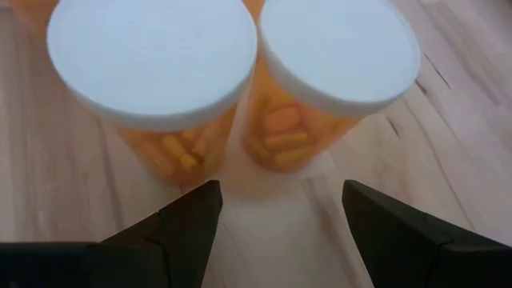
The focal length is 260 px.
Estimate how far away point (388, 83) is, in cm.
6.2
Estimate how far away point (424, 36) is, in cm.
17.7
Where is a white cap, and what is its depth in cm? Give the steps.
Pixel: (154, 57)
Edges: (54, 65), (252, 65)
Size in pixels = 252 - 54 = 198 px
Physical size ≈ 3.9 cm
Distance = focal length × physical size / size in pixels = 260 × 3.9 / 198 = 5.1 cm
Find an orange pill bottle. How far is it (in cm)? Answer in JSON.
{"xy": [340, 56], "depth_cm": 6.3}
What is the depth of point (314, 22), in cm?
6.6
